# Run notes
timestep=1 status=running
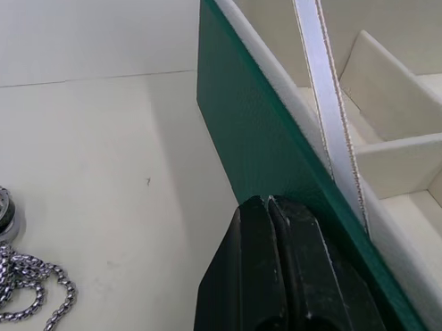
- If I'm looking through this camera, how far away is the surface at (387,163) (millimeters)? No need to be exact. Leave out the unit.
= 130
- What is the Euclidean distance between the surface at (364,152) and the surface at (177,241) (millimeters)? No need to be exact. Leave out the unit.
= 76
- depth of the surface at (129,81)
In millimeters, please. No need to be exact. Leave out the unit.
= 202
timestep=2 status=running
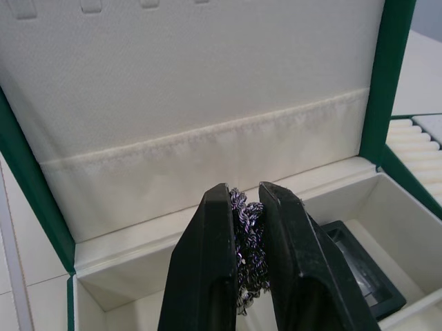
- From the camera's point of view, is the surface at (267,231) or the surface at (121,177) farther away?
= surface at (121,177)
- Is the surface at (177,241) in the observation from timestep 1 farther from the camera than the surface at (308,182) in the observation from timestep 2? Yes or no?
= no
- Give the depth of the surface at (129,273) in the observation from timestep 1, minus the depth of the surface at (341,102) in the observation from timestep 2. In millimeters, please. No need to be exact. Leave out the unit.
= -54
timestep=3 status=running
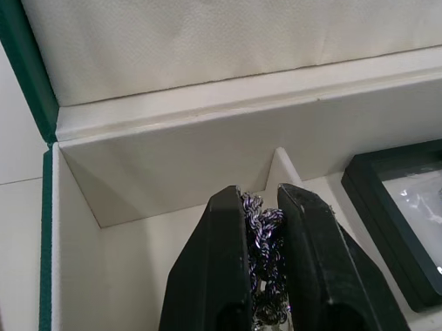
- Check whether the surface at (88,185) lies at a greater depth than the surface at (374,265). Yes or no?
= yes
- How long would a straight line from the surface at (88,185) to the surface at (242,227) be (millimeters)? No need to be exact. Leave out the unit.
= 78
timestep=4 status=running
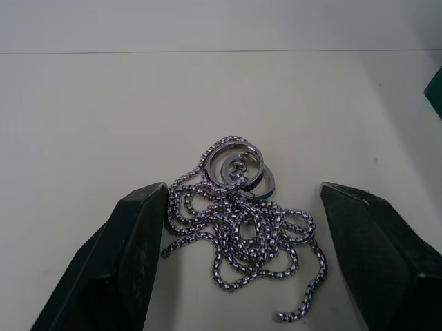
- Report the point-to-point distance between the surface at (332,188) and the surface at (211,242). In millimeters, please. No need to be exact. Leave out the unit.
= 44
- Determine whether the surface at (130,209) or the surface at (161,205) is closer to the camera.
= surface at (130,209)
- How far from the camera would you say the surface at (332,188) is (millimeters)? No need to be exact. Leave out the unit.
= 85
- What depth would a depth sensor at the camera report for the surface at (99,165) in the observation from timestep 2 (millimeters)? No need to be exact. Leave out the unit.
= 138
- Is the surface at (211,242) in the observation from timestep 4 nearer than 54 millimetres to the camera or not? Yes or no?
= no
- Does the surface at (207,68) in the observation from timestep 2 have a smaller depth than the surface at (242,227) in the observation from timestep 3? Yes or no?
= no
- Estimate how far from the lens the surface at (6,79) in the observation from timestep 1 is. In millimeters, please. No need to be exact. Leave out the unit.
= 197
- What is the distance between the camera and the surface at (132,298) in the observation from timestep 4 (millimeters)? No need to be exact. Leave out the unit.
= 61
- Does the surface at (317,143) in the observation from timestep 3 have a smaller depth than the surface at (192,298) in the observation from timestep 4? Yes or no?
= no
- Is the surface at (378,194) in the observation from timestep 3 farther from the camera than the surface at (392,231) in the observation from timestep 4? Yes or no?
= yes
